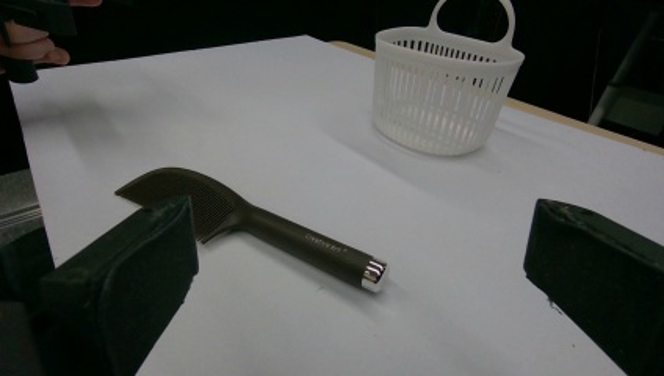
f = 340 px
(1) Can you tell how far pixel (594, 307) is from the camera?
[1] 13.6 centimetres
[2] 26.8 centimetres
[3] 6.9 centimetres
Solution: [3] 6.9 centimetres
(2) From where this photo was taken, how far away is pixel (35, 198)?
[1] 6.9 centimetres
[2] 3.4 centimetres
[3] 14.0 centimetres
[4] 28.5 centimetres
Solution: [4] 28.5 centimetres
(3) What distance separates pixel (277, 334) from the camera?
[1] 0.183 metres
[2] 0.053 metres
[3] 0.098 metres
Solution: [1] 0.183 metres
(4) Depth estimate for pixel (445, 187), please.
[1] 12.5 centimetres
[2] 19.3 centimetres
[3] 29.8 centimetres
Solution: [3] 29.8 centimetres
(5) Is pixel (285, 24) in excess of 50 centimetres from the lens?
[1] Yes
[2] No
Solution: [1] Yes
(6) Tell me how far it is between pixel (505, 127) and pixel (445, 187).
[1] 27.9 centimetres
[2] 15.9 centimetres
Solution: [2] 15.9 centimetres
